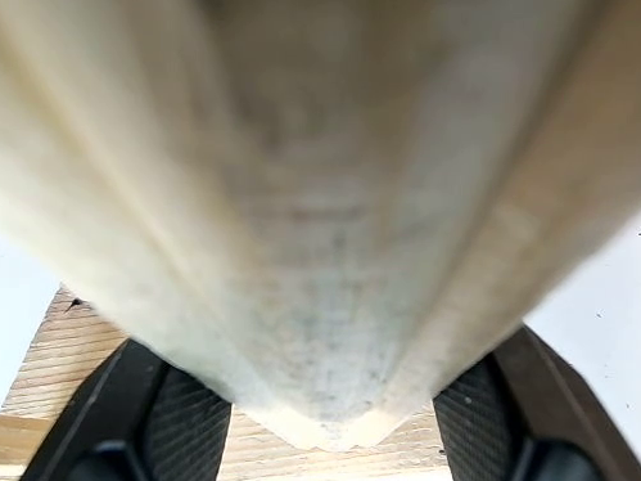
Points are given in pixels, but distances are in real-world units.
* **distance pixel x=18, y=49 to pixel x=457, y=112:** 0.044 m
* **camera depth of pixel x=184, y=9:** 0.035 m
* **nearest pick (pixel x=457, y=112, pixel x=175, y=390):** pixel x=457, y=112
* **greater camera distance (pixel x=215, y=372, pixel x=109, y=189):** pixel x=215, y=372
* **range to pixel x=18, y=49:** 0.038 m
